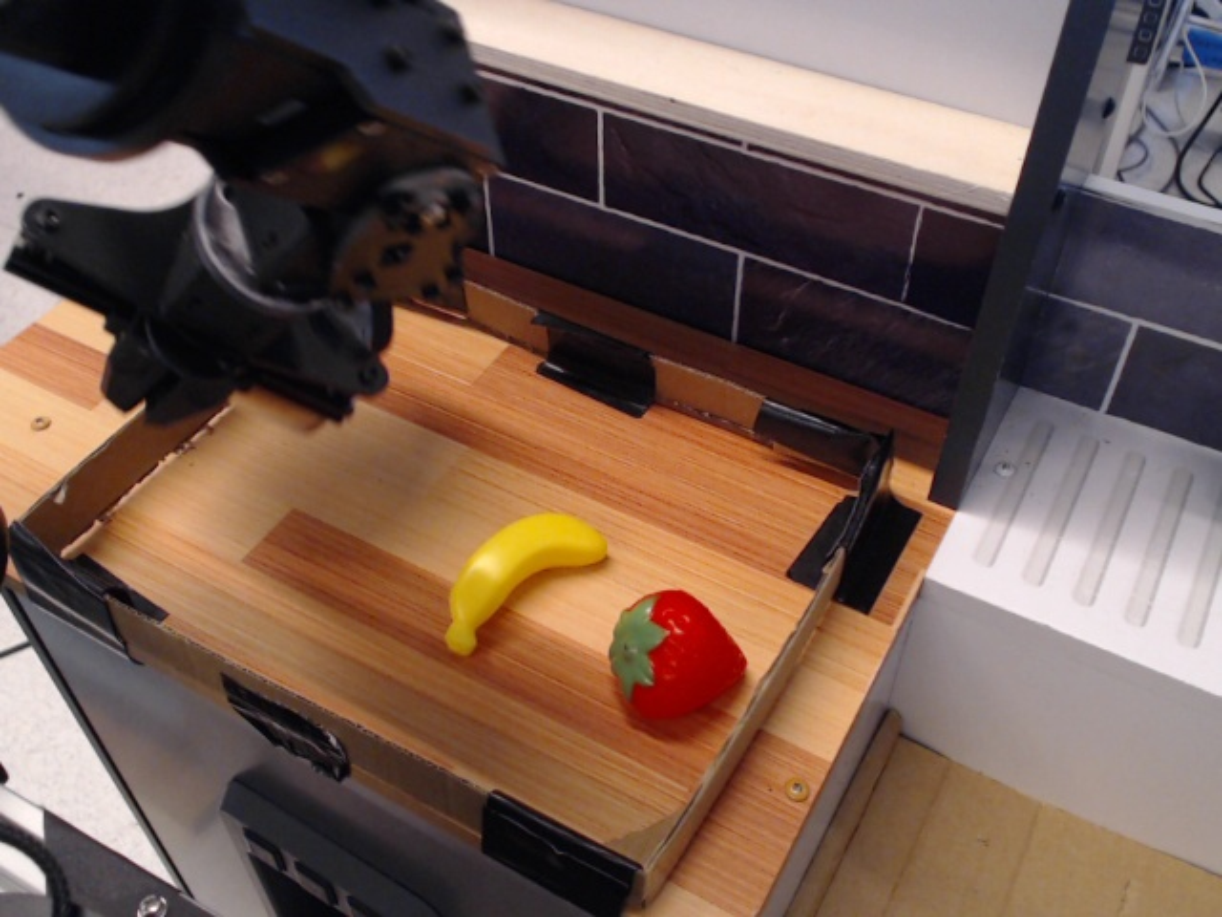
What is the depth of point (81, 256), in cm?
29.7
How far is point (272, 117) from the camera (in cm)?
19.5
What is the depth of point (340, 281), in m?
0.260
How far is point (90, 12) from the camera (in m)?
0.148
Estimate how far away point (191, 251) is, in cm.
29.8
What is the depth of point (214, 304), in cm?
29.6
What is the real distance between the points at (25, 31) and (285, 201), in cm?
7.7
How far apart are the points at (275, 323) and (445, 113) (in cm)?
10.8
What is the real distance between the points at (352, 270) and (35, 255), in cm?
10.8
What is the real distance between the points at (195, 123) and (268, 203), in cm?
10.4
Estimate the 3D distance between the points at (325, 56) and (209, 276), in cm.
11.5
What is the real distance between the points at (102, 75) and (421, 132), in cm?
6.3
